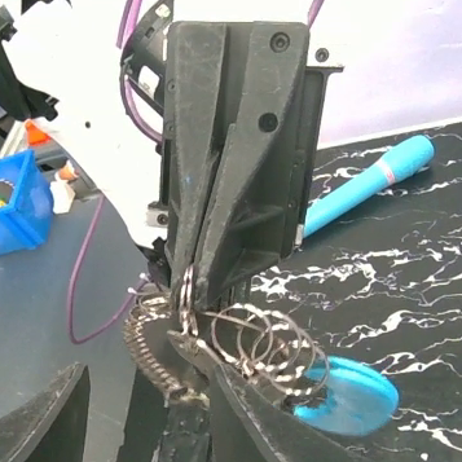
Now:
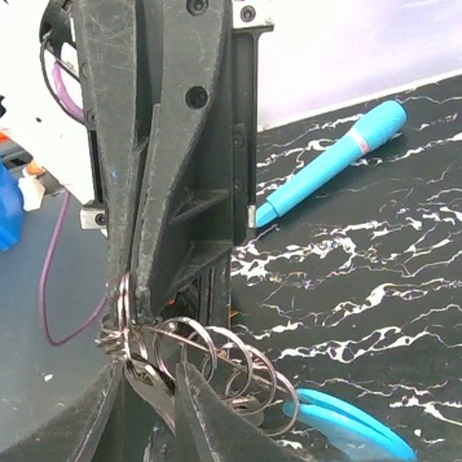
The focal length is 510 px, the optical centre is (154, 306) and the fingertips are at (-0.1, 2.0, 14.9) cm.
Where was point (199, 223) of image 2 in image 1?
[253, 233]
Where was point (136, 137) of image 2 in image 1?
[210, 150]
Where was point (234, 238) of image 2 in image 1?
[281, 251]
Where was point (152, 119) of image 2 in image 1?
[226, 136]
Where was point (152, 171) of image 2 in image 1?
[221, 181]
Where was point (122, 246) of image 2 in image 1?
[189, 241]
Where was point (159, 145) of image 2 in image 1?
[230, 159]
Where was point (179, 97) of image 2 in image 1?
[253, 120]
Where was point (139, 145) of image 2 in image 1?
[211, 157]
